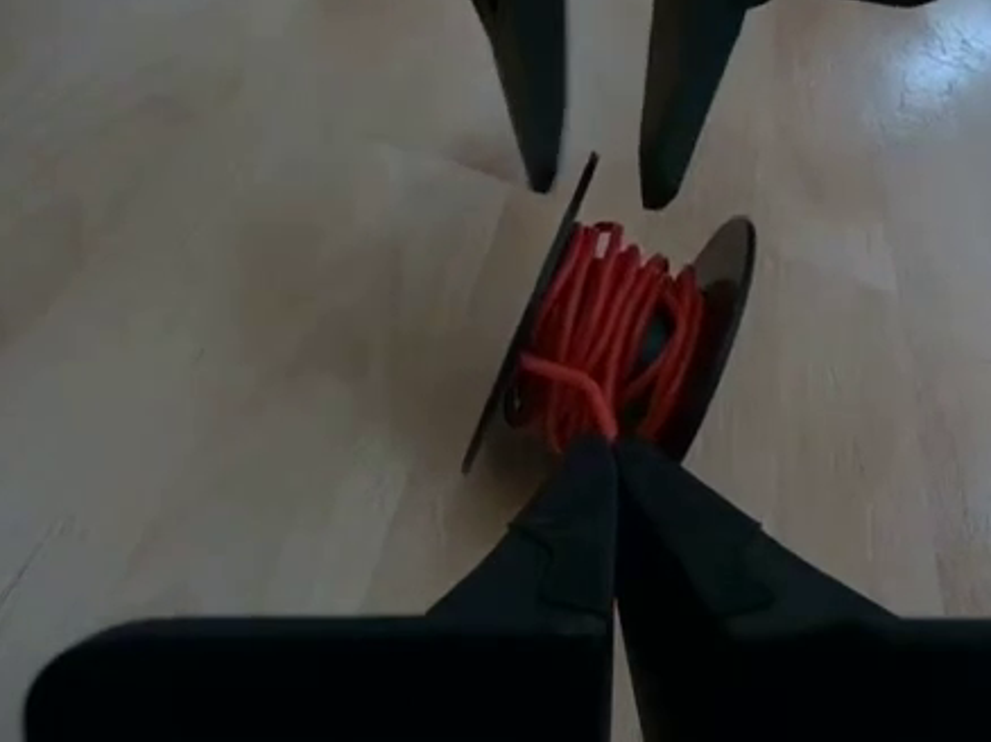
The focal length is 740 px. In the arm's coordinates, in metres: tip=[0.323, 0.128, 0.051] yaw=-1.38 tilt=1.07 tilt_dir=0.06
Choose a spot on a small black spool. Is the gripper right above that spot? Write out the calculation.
Small black spool: pixel (727, 311)
Spot straight below the gripper: (531, 594)
Offset right in the picture: about 0.026 m
Offset up in the picture: about 0.039 m
Picture right, in the arm's axes = (cos(yaw), sin(yaw)) = (cos(-1.38), sin(-1.38)) = (0.190, -0.982)
Picture up, in the arm's axes = (-sin(yaw), cos(yaw)) = (0.982, 0.190)
Move = offset right * picture right + offset up * picture up = 0.026 * (0.190, -0.982) + 0.039 * (0.982, 0.190) = (0.043, -0.018) m
Target = tip + move = (0.323, 0.128) + (0.043, -0.018) = (0.366, 0.110) m
Distance to move = sqrt(0.043^2 + (-0.018)^2) = 0.047 m
Lined up (within 0.02 m)? 0.047 >= 0.02, so no
